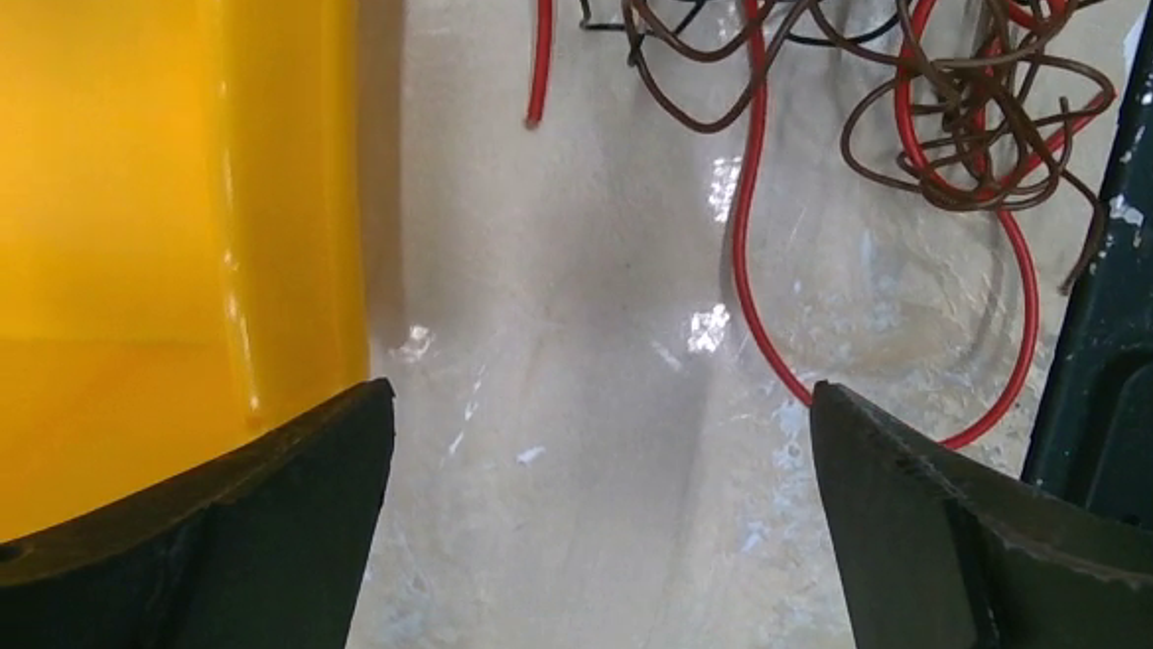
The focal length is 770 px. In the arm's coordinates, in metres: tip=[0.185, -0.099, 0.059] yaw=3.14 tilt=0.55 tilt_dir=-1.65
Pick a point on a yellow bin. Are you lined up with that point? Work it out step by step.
Yellow bin: pixel (182, 288)
Spot straight below the gripper: (598, 316)
Error right in the picture ≈ -0.099 m
Error up in the picture ≈ 0.010 m
Picture right, in the arm's axes = (cos(yaw), sin(yaw)) = (cos(3.14), sin(3.14)) = (-1.000, 0.002)
Picture up, in the arm's axes = (-sin(yaw), cos(yaw)) = (-0.002, -1.000)
Move = error right × picture right + error up × picture up = -0.099 × (-1.000, 0.002) + 0.010 × (-0.002, -1.000) = (0.099, -0.010) m
New position = tip + move = (0.185, -0.099) + (0.099, -0.010) = (0.284, -0.109) m
Distance to move = √(0.099² + (-0.010)²) = 0.100 m
Lined up (within 0.02 m)? 0.100 ≥ 0.02, so no
